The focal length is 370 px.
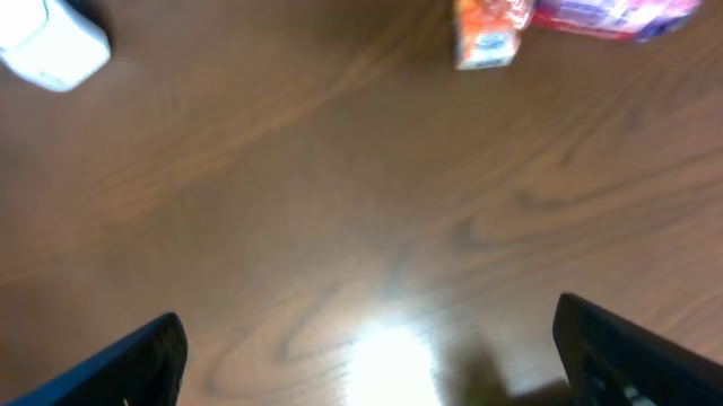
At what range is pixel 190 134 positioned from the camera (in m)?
0.418

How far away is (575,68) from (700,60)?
0.362 feet

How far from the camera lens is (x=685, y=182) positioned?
0.347m

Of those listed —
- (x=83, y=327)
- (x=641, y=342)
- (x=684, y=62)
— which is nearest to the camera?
(x=641, y=342)

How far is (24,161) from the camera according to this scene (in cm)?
44.8

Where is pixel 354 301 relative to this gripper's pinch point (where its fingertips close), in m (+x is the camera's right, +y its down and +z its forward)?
(-0.004, 0.072, 0.296)

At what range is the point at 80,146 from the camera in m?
0.437

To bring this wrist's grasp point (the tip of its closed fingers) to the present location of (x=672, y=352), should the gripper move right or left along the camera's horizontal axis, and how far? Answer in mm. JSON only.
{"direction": "right", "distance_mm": 53}

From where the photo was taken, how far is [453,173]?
0.377m

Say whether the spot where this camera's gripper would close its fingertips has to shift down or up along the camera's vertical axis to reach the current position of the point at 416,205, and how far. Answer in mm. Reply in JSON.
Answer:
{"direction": "up", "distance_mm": 30}

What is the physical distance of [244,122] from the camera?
40.8 centimetres

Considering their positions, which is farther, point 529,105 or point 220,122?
point 220,122

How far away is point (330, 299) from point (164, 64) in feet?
1.083

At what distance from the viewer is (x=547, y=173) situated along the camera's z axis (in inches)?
14.33

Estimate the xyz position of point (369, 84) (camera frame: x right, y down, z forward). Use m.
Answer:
(0.012, -0.125, 0.389)

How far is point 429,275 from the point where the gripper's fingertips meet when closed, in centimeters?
29.7

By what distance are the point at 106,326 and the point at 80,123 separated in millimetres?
246

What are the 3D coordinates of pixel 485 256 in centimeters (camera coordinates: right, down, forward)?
(12.9, 5.6, 37.2)

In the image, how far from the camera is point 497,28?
331 mm

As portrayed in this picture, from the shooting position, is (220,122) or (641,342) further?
(220,122)

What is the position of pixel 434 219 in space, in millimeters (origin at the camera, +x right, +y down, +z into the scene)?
(79, 18, 379)

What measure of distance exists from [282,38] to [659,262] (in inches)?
17.55

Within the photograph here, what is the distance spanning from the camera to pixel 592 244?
14.09 inches

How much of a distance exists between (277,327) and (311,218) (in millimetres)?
127

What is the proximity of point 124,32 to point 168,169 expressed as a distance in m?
0.174

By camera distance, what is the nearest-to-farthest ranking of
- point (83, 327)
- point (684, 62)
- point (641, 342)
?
point (641, 342) < point (684, 62) < point (83, 327)

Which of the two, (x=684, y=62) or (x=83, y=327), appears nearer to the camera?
(x=684, y=62)
